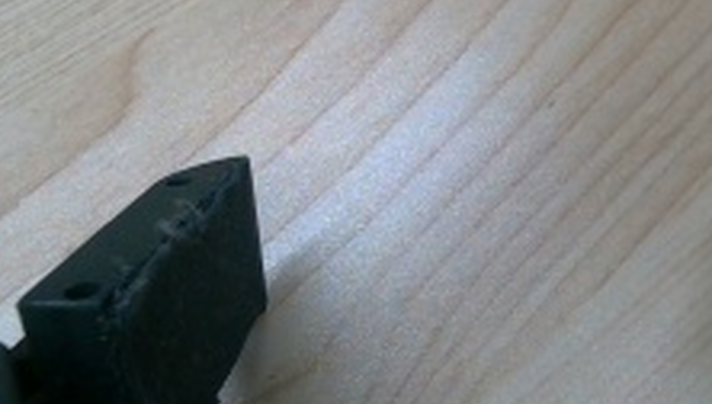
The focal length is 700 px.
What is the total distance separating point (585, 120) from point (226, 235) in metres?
0.059

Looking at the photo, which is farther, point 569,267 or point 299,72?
point 299,72

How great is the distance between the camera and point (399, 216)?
106 mm

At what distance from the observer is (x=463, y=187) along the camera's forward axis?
0.106 meters

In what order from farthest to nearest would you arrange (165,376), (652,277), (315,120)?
(315,120)
(652,277)
(165,376)

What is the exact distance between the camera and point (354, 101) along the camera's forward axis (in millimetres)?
116

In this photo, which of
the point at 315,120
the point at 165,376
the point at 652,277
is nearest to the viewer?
the point at 165,376

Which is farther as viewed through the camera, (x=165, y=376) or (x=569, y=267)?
(x=569, y=267)

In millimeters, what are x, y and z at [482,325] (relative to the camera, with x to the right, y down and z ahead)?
(18, 17, 97)

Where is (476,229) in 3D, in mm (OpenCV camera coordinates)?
(18, 4, 103)

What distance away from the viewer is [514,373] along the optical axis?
0.305 ft

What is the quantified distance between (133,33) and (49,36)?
15mm

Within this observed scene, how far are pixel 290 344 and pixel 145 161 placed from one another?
3.9cm

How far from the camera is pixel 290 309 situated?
102 mm

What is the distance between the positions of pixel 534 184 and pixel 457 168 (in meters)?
0.012

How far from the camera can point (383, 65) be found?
0.388 ft

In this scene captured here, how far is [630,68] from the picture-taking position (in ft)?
0.364

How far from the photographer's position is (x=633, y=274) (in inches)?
3.78

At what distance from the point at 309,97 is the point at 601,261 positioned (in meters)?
0.054

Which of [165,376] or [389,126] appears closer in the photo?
[165,376]

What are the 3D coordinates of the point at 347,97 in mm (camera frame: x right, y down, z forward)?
(-1, -17, 116)

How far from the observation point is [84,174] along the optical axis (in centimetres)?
11.8

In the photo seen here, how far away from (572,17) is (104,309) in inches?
3.53
